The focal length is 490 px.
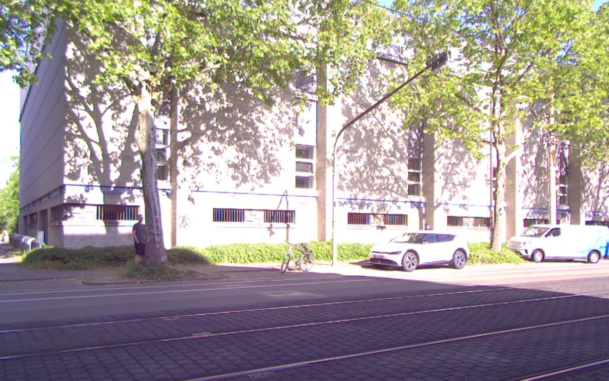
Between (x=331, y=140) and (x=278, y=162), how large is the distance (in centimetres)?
292

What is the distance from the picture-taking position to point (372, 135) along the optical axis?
1056 inches

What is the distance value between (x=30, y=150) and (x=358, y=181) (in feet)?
66.5

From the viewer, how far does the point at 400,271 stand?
17.3m

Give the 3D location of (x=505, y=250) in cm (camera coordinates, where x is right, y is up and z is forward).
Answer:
(950, -276, 2386)

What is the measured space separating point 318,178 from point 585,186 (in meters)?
25.2

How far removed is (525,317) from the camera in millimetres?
7589

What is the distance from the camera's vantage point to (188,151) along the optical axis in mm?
20523

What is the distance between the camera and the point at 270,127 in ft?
76.1

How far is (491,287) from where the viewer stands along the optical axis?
1105 centimetres

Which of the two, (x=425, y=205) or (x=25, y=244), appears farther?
(x=425, y=205)

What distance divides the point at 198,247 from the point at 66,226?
5.00 metres

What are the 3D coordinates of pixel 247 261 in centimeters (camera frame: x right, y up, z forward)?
(-228, -271, 1923)

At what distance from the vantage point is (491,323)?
23.2ft

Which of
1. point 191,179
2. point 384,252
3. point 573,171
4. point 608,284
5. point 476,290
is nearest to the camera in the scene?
point 476,290

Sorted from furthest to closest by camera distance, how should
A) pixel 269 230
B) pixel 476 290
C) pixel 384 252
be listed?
pixel 269 230
pixel 384 252
pixel 476 290

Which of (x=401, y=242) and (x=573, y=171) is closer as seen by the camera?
(x=401, y=242)

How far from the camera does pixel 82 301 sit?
358 inches

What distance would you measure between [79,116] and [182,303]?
12.4m

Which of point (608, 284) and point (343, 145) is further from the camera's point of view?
point (343, 145)

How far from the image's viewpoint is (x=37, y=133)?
85.6ft

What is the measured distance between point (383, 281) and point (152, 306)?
700 cm

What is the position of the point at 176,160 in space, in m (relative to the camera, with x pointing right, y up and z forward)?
(-5.24, 1.18, 19.78)
